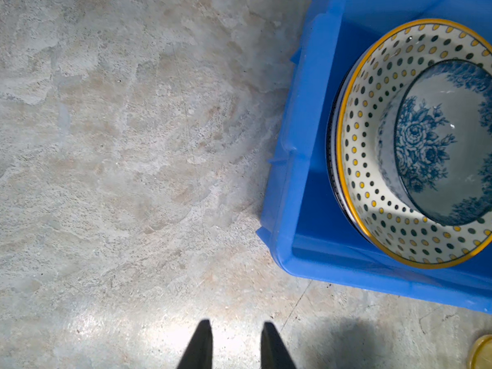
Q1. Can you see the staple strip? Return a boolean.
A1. false

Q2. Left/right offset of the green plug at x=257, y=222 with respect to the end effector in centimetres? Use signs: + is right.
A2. can't see any green plug

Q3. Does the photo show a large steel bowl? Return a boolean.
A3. false

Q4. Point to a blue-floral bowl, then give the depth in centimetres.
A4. x=453, y=144, 25.0 cm

